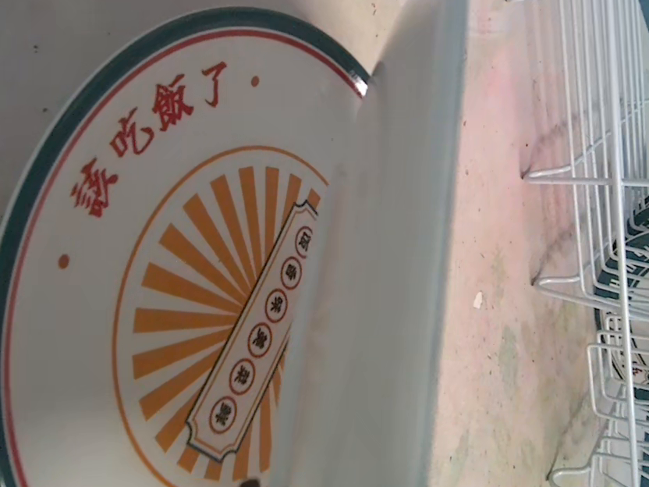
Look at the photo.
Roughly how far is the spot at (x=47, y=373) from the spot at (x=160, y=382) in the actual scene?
My estimate is 1.4 inches.

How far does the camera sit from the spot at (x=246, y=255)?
Approximately 7.1 inches.

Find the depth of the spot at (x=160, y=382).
Roughly 6.2 inches from the viewpoint.

